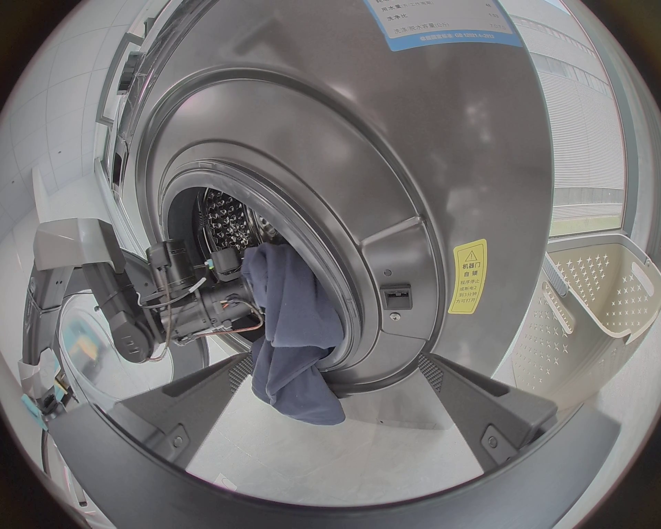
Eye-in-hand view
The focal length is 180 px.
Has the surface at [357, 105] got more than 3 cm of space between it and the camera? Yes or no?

yes

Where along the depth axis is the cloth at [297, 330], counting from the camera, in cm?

Looks like 14.8 cm.

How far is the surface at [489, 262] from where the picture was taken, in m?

The depth is 0.080 m.

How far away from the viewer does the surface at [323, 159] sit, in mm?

That's 91 mm.

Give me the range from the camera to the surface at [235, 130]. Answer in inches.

Close to 3.7 in.

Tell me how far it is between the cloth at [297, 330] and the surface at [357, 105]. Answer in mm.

Looks like 161 mm.

